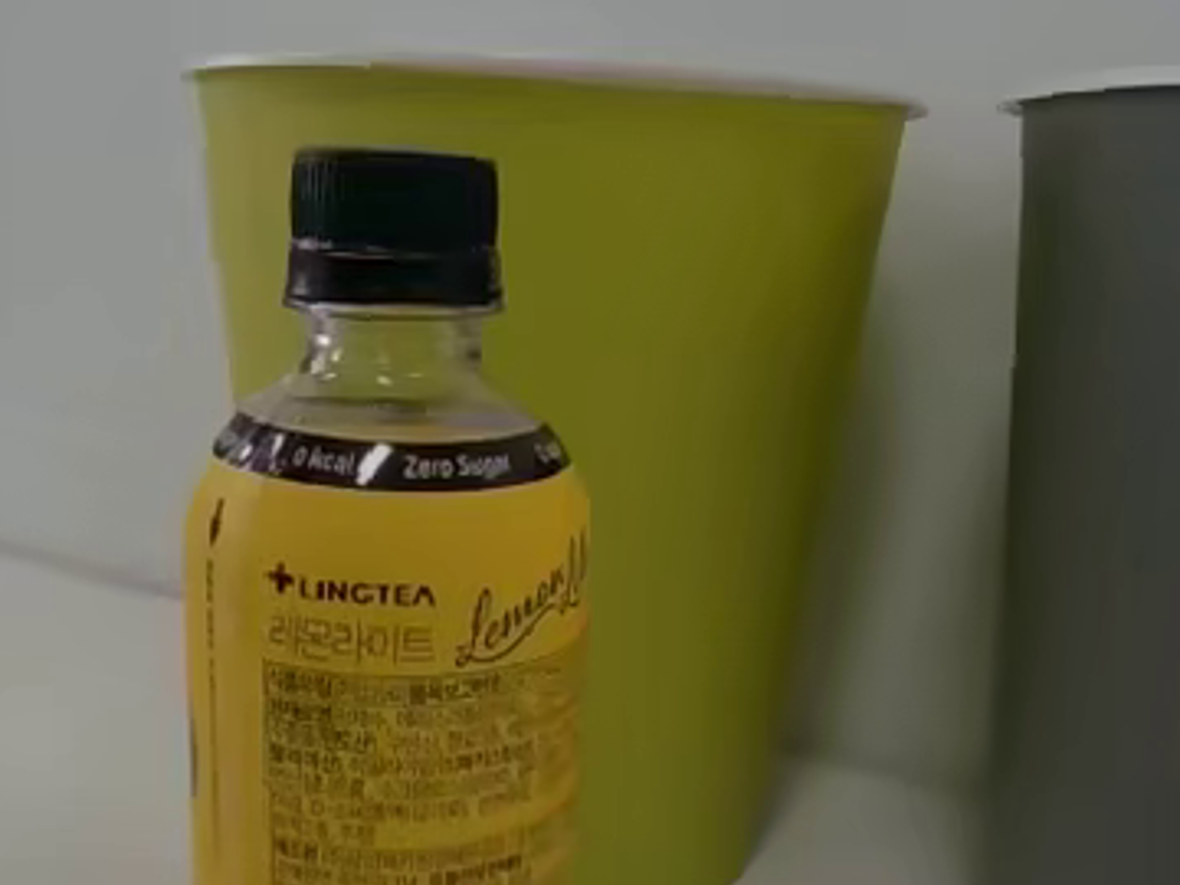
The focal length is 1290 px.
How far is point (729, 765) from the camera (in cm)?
37.0
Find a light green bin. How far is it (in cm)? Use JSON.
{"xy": [624, 480], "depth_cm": 31.3}
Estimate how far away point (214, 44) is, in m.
0.531
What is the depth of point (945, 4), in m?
0.393
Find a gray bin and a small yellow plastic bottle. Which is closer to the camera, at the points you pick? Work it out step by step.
Gray bin: pixel (1168, 516), depth ≈ 24.8 cm
Small yellow plastic bottle: pixel (388, 844), depth ≈ 18.1 cm
Compare the depths: 18.1 < 24.8
Closer: small yellow plastic bottle
